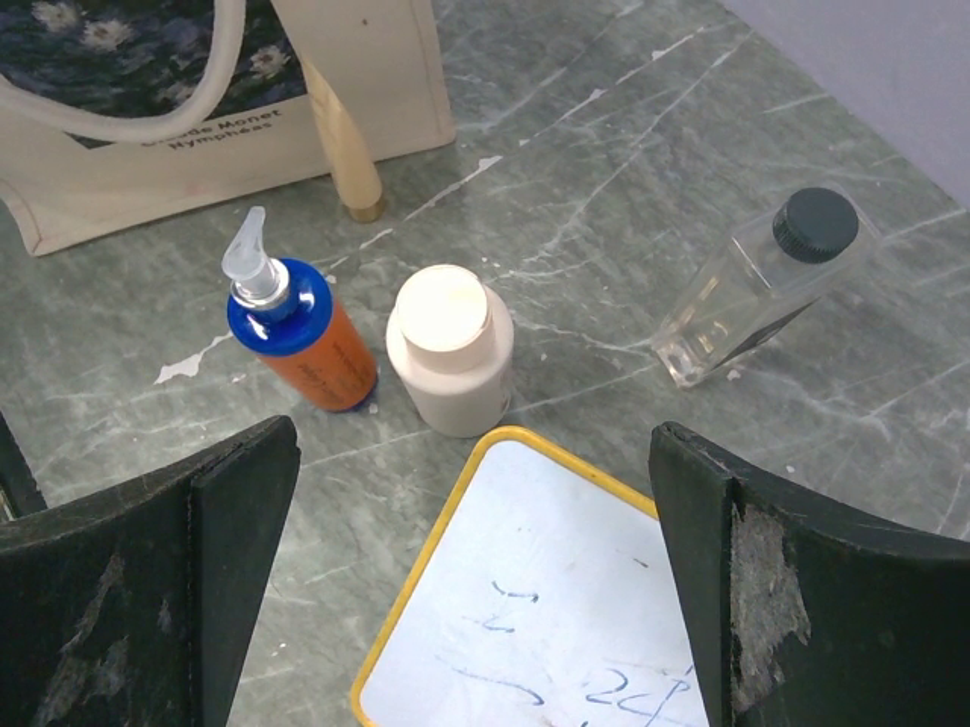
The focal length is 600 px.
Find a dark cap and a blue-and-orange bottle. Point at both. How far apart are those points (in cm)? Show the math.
Dark cap: at (816, 223), depth ≈ 27.9 cm
Blue-and-orange bottle: at (288, 317), depth ≈ 30.6 cm
Gap across the image ≈ 26.1 cm
Depth gap = 30.6 - 27.9 = 2.7 cm
Distance = √(gap across the image² + depth gap²) = √(26.1² + 2.7²) = 26.2 cm
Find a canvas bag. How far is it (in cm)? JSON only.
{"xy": [102, 56], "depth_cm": 34.6}
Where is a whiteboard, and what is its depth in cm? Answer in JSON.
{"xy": [540, 617], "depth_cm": 29.9}
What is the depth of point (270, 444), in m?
0.132
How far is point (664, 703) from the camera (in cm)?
29.0
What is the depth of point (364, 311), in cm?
46.0
